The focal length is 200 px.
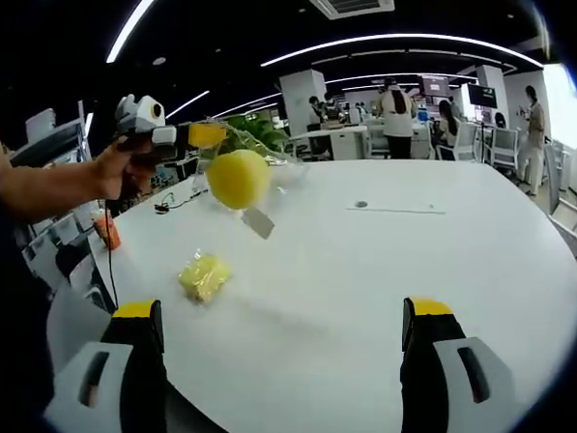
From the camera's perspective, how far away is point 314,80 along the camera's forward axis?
185.52 inches

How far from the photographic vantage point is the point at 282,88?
501.0cm

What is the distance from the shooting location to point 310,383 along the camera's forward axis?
18.4cm

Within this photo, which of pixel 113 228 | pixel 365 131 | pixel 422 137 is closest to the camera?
pixel 113 228

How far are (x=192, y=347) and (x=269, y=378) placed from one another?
0.449 ft

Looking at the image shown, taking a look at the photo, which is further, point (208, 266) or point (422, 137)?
point (422, 137)

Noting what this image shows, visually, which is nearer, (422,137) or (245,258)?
(245,258)

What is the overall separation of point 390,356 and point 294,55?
15.095ft

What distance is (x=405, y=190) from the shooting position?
596 millimetres

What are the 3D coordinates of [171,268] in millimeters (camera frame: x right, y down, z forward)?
(-308, 139, 463)

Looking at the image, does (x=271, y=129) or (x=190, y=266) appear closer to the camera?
(x=190, y=266)

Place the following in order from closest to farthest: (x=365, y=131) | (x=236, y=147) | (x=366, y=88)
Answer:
1. (x=236, y=147)
2. (x=365, y=131)
3. (x=366, y=88)

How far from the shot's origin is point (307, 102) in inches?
197.05

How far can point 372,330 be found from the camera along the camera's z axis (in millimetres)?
233

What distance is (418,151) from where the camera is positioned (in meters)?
2.406

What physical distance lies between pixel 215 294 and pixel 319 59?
18.531 ft

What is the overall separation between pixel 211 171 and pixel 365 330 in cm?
29.6

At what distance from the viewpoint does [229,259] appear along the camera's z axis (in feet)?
1.505

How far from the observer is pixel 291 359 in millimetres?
220

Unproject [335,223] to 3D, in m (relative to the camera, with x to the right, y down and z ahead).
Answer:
(0.121, 0.019, 0.512)

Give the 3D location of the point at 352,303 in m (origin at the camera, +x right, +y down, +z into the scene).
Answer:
(0.099, 0.134, 0.286)

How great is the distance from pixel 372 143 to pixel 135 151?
330.5 cm

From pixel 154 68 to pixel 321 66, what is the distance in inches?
173.77
